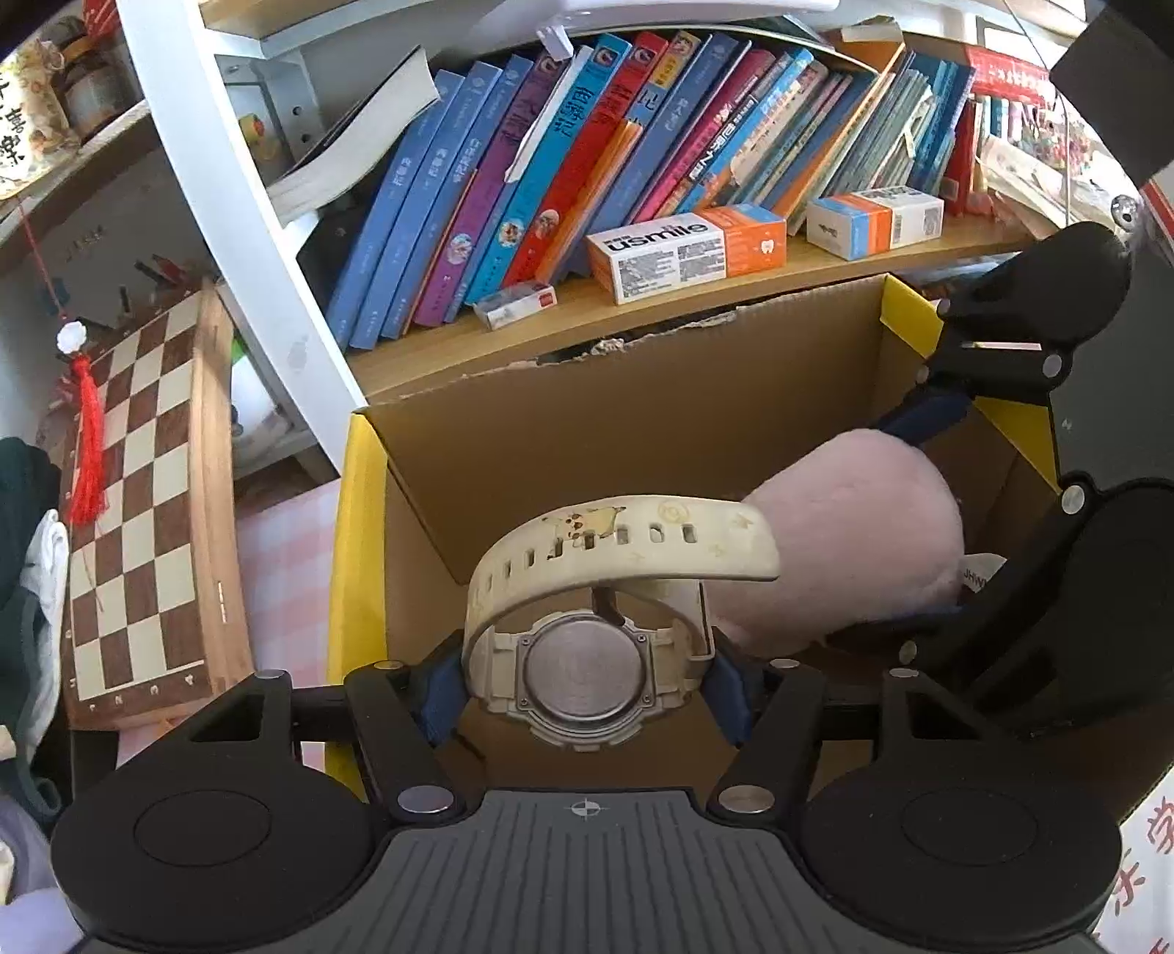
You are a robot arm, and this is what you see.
Determine whether the cream watch is wider than 11cm. Write 1 for yes and 0 for no.
Answer: 0
How far are the cream watch seen at (585, 674) and the chessboard seen at (156, 637) from each other?
Answer: Around 24.4cm
The cardboard box seen at (642, 260) or the cream watch, farther from camera?
Answer: The cardboard box
Estimate the real-world distance between the cardboard box seen at (642, 260) and the pink plush toy seen at (866, 521).
Answer: Around 26.6cm
